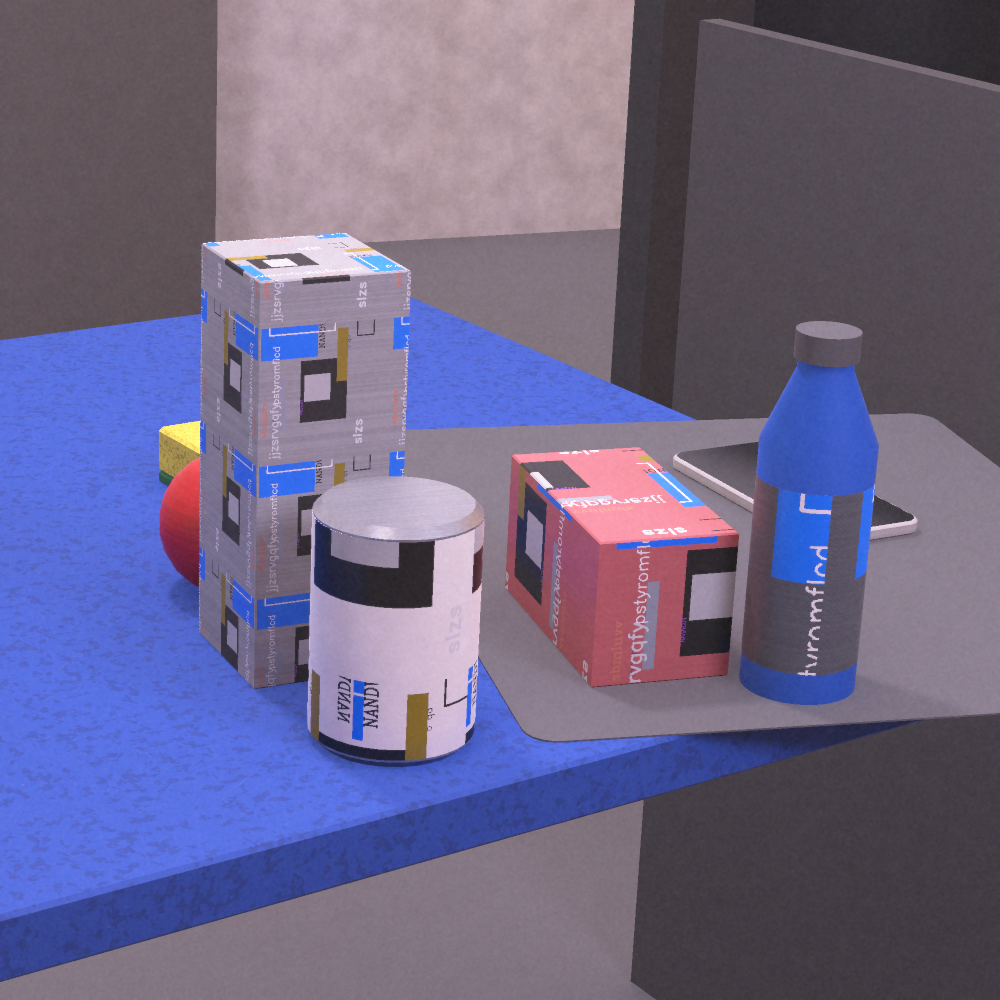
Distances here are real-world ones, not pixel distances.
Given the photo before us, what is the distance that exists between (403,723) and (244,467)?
14.5cm

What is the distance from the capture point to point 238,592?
46.01 inches

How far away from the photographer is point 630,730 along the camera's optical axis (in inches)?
44.88

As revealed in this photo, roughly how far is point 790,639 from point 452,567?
185mm

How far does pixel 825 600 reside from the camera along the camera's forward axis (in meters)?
1.159

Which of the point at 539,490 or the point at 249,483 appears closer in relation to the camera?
the point at 249,483

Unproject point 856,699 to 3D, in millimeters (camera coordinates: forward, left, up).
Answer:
(1184, -166, -93)

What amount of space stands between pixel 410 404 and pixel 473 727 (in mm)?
500

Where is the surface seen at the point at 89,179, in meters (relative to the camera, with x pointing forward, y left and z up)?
(3.909, 0.632, 0.494)

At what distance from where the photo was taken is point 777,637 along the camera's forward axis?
116.8 cm

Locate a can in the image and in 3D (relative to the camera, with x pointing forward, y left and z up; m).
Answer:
[394, 620], at (1.067, 0.044, -0.051)

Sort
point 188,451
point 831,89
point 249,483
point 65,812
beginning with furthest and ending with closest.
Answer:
point 831,89 → point 188,451 → point 249,483 → point 65,812

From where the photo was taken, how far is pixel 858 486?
3.759ft

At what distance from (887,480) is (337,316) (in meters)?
0.478

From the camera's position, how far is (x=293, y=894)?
103.7 centimetres

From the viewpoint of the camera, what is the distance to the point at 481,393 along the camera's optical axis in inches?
63.69

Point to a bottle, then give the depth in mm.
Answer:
(811, 526), 1146 mm

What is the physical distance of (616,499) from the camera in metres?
1.215

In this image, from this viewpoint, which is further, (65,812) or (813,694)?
(813,694)
